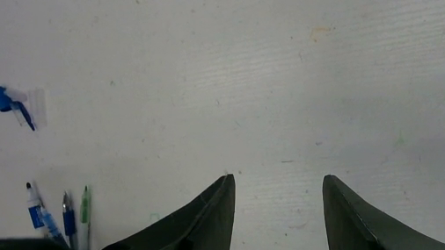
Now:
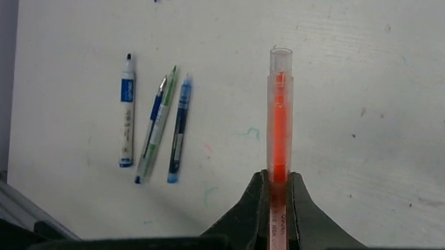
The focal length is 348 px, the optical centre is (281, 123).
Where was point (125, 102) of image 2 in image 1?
[38, 227]
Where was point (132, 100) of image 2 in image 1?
[44, 223]
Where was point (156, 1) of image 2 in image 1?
[35, 129]
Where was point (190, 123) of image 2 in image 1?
[102, 226]
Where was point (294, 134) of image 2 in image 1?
hidden
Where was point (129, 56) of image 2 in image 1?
[29, 185]
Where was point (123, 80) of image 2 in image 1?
[30, 208]
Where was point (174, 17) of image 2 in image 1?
[55, 138]
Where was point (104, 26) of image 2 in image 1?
out of view
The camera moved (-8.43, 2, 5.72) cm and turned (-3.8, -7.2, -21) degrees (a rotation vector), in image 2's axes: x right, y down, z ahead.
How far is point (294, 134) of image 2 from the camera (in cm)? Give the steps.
Match in image 1: hidden, so can't triangulate
Estimated depth ~ 30.3 cm
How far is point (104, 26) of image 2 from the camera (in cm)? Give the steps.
Match in image 1: out of view, so can't triangulate
Estimated depth ~ 45.3 cm
